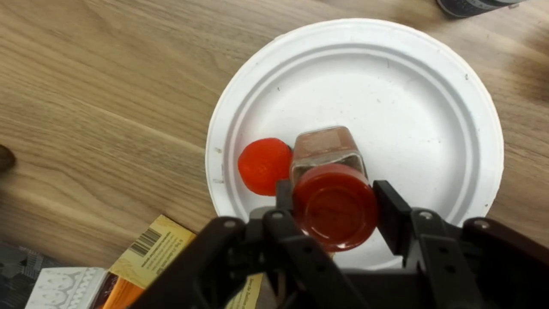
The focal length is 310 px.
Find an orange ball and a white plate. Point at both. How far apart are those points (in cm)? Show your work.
Orange ball: pixel (265, 166), depth ≈ 22.4 cm
White plate: pixel (476, 128), depth ≈ 22.0 cm
Offset across the image ≈ 15.0 cm
Depth offset = 22.4 - 22.0 = 0.4 cm
Distance = √(offset across the image² + depth offset²) = √(15.0² + 0.4²) = 15.0 cm
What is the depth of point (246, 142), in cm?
25.8
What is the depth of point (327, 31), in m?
0.21
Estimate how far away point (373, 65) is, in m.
0.23
